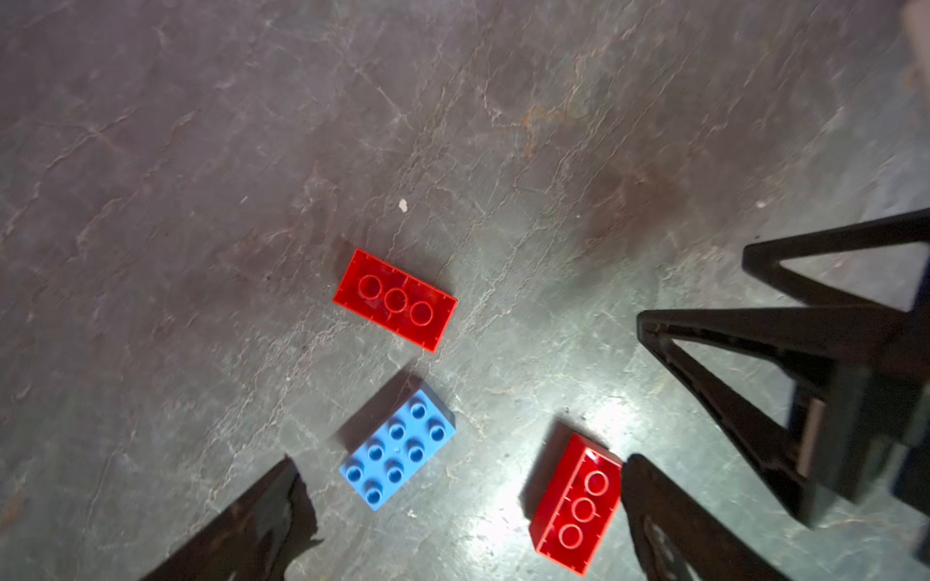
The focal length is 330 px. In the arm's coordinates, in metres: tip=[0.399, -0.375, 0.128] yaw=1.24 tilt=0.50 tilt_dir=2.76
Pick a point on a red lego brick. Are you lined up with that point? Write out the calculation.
Red lego brick: at (405, 305)
Where the gripper would land: (457, 378)
Gap right in the image ≈ -0.030 m
Gap up in the image ≈ 0.044 m
Image right, in the arm's axes = (cos(yaw), sin(yaw)) = (cos(1.24), sin(1.24)) = (0.325, 0.946)
Image up, in the arm's axes = (-sin(yaw), cos(yaw)) = (-0.946, 0.325)
Move = gap right × image right + gap up × image up = -0.030 × (0.325, 0.946) + 0.044 × (-0.946, 0.325) = (-0.051, -0.014) m
Target = tip + move = (0.399, -0.375) + (-0.051, -0.014) = (0.348, -0.389) m
Length of the move = √((-0.051)² + (-0.014)²) = 0.053 m
Lined up (within 0.02 m)? 0.053 ≥ 0.02, so no
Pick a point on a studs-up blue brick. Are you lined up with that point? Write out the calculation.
Studs-up blue brick: at (418, 428)
Where the gripper would land: (457, 378)
Gap right in the image ≈ -0.023 m
Gap up in the image ≈ -0.023 m
Image right, in the arm's axes = (cos(yaw), sin(yaw)) = (cos(1.24), sin(1.24)) = (0.325, 0.946)
Image up, in the arm's axes = (-sin(yaw), cos(yaw)) = (-0.946, 0.325)
Move = gap right × image right + gap up × image up = -0.023 × (0.325, 0.946) + (-0.023) × (-0.946, 0.325) = (0.014, -0.029) m
Target = tip + move = (0.399, -0.375) + (0.014, -0.029) = (0.413, -0.404) m
Length of the move = √(0.014² + (-0.029)²) = 0.032 m
Lined up (within 0.02 m)? 0.032 ≥ 0.02, so no
